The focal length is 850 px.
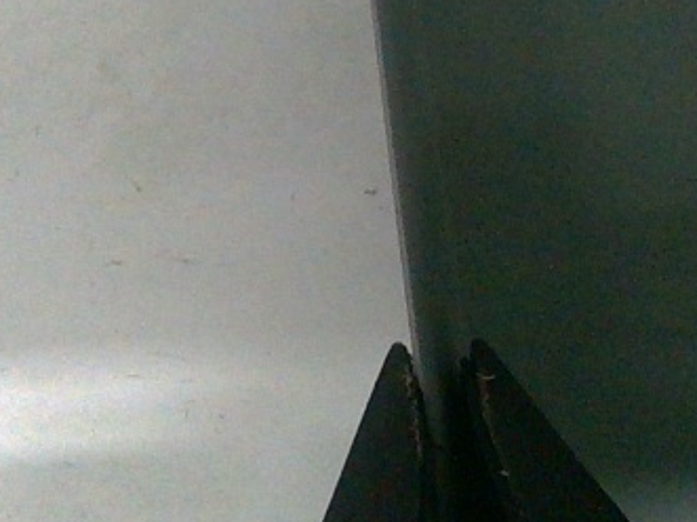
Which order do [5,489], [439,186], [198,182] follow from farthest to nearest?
[198,182], [5,489], [439,186]

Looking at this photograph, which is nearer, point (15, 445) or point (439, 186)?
point (439, 186)

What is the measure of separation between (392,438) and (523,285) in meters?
0.039

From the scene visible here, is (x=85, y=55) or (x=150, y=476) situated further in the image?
(x=85, y=55)

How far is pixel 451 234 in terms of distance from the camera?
0.116 metres

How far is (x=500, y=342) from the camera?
110mm

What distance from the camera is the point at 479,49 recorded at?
5.07 inches

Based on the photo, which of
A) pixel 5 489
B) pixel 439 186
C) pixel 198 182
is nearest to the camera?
pixel 439 186

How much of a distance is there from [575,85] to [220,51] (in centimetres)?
12.6

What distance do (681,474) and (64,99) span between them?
0.572 feet

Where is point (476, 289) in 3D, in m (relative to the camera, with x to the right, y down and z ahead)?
(0.017, 0.004, 0.113)

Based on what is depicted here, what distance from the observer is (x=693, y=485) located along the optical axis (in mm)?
104

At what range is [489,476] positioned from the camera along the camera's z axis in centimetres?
8.3

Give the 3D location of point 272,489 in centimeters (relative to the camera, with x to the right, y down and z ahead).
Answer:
(-1.6, 4.8, 18.4)

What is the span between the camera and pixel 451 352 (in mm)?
106

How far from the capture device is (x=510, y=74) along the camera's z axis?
127 mm

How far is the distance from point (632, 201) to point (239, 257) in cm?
10.8

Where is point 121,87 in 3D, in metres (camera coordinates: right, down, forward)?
(-0.060, -0.046, 0.220)

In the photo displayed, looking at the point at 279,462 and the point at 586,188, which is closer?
the point at 586,188

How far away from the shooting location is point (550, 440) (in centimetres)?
8.1

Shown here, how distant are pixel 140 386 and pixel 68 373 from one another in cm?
1.6

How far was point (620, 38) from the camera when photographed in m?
0.131
